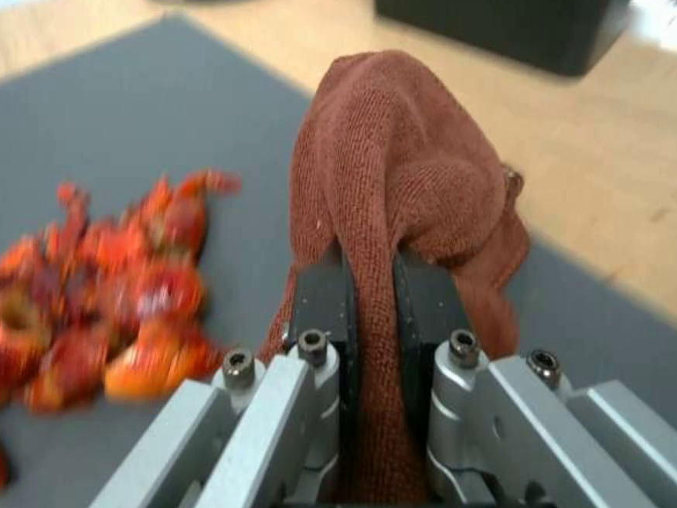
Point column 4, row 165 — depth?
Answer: Around 310 mm
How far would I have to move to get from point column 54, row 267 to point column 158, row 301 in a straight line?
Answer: Around 87 mm
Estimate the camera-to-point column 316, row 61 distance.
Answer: Around 384 mm
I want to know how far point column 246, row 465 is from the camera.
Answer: Around 61 mm
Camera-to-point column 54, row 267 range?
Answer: Around 213 mm
